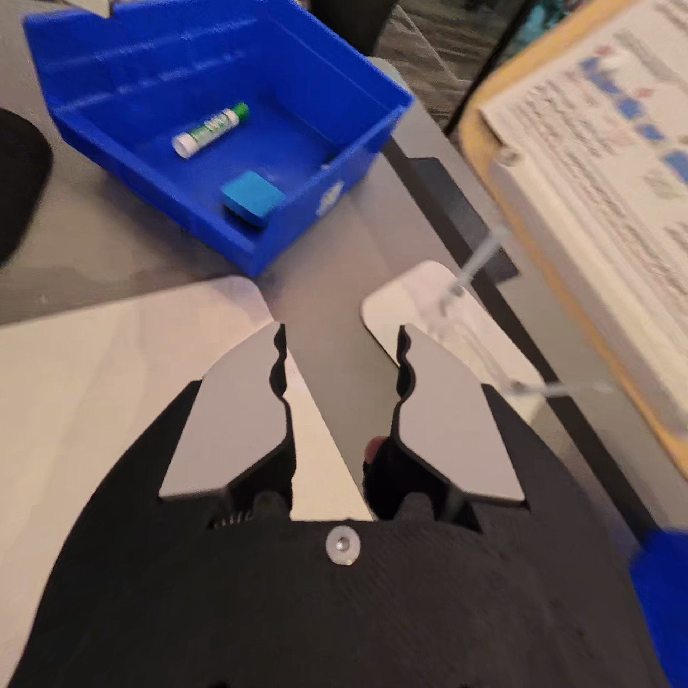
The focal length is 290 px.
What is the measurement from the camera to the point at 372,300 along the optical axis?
33.5 centimetres

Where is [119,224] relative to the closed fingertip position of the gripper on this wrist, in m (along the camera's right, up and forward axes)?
(-0.210, 0.104, 0.126)

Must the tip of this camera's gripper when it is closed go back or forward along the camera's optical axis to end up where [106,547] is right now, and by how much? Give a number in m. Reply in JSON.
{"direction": "back", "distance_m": 0.092}

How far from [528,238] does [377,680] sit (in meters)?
0.24

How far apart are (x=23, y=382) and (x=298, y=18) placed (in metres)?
0.47

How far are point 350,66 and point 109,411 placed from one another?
17.69 inches

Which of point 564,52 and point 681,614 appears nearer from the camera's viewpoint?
point 564,52

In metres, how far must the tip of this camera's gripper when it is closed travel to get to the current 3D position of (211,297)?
0.18

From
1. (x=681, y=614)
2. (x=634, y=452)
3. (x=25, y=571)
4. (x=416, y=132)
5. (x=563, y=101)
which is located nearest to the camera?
(x=25, y=571)

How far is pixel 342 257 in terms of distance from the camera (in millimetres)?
349

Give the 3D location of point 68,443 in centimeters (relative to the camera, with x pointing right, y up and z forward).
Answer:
(-18.9, -6.8, 19.8)

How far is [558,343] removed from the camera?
425 mm

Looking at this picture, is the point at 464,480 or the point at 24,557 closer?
the point at 464,480

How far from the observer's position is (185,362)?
243 mm

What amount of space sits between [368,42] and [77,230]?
1068 millimetres

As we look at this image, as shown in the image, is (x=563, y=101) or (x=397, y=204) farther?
(x=397, y=204)

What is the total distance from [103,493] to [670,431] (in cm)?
26.6

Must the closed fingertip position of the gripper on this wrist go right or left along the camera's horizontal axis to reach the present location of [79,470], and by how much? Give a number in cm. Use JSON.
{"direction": "left", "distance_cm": 17.7}

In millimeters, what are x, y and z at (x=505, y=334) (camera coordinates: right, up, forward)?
(216, 12, 386)

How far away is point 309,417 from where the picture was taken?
0.26 meters

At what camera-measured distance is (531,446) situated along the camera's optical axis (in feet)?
0.24

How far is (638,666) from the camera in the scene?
41 millimetres

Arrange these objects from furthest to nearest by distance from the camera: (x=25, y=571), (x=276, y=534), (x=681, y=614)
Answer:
(x=681, y=614), (x=25, y=571), (x=276, y=534)

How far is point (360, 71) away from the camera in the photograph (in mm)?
349

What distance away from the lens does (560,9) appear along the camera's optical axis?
4.19 m

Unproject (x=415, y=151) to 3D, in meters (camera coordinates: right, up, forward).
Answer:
(0.123, 0.332, 0.498)

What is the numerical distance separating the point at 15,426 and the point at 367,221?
387 millimetres
